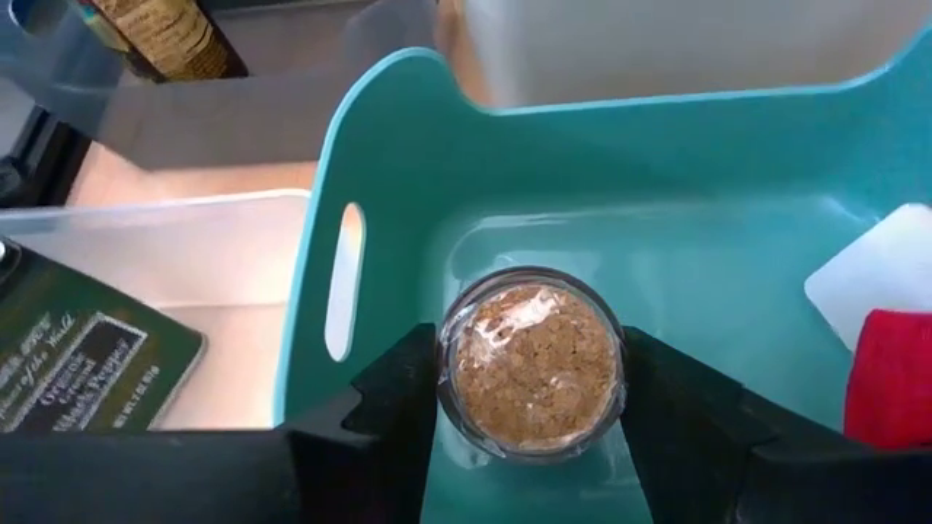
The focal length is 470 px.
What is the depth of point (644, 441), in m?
0.09
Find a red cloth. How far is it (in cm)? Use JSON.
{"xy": [889, 402], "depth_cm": 11.5}
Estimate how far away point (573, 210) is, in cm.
19.8
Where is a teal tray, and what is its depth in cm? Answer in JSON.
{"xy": [685, 197], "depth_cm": 19.3}
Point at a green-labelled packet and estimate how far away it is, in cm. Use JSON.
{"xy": [98, 355], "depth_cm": 15.5}
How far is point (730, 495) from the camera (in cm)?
6.2
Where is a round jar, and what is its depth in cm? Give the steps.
Position in the image: (532, 371)
Opposite edges: (531, 267), (531, 460)
Span in pixels = 460 − 267 = 193 px
Actual span ≈ 3.9 cm
Depth = focal length × actual span / span in pixels = 470 × 3.9 / 193 = 9.5 cm
